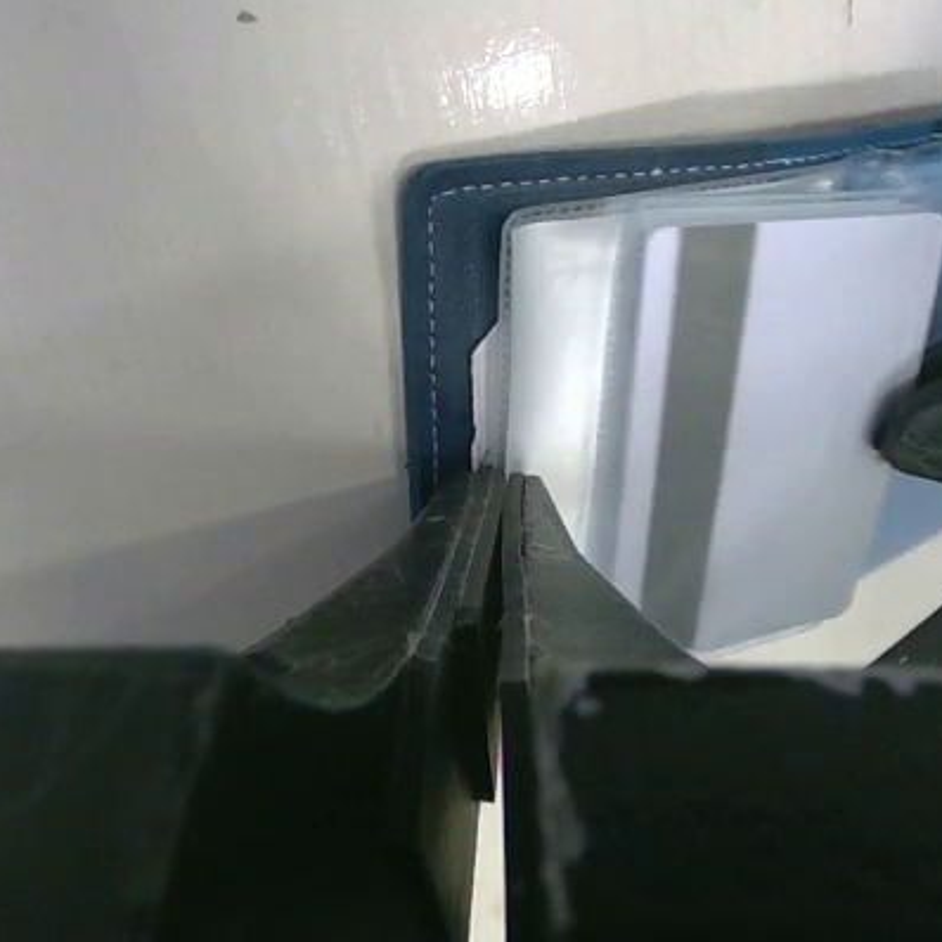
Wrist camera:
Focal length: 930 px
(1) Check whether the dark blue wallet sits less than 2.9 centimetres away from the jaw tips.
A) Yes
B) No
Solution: B)
